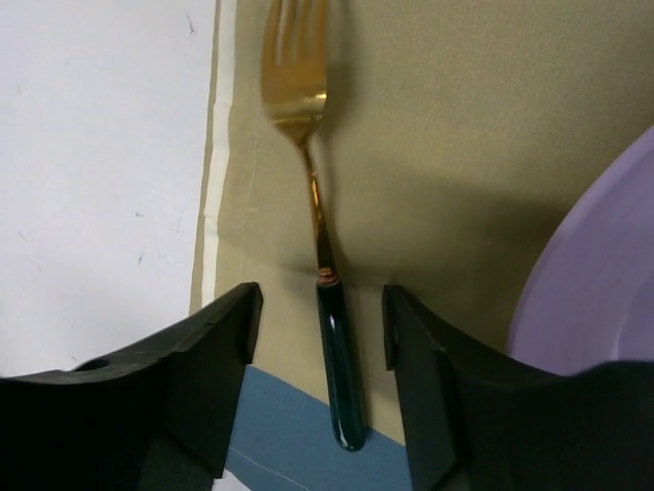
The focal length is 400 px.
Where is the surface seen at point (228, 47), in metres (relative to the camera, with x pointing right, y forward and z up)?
(-0.040, 0.147, 0.072)

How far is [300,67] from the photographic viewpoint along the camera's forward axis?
12.2cm

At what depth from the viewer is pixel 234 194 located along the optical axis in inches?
6.58

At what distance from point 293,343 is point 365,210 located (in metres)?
0.073

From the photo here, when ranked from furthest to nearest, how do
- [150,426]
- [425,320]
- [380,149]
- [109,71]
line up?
[109,71], [380,149], [425,320], [150,426]

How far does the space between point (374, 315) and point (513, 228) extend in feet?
0.198

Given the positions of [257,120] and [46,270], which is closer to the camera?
[257,120]

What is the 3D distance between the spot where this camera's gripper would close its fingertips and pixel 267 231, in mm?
36

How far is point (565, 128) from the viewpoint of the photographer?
0.107 meters

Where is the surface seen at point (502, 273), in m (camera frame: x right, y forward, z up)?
(0.053, 0.126, -0.010)

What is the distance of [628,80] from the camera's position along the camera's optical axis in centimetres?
9.7

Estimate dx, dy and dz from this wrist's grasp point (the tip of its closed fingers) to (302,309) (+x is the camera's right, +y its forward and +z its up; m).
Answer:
(-0.008, 0.020, -0.009)

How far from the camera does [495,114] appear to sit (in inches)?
4.46

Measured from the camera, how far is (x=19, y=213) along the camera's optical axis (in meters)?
0.258

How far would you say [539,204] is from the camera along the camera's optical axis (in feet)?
0.378

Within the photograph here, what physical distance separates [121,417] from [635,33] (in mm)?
133

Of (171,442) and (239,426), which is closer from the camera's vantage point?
(171,442)

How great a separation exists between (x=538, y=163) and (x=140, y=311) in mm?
215

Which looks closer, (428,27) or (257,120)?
(428,27)

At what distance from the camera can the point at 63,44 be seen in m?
0.191

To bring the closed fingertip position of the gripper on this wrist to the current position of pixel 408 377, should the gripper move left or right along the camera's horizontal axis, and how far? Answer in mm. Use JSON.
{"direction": "right", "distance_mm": 26}

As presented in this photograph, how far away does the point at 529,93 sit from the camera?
0.108 m

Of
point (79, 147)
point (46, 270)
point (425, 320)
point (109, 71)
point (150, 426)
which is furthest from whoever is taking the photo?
point (46, 270)

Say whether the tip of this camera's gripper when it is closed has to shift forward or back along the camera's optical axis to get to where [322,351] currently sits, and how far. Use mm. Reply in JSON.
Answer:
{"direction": "forward", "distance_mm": 23}

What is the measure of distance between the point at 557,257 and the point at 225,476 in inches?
8.98

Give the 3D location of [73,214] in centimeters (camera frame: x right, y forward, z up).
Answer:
(-15.3, 23.1, 1.6)

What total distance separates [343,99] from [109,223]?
0.156 metres
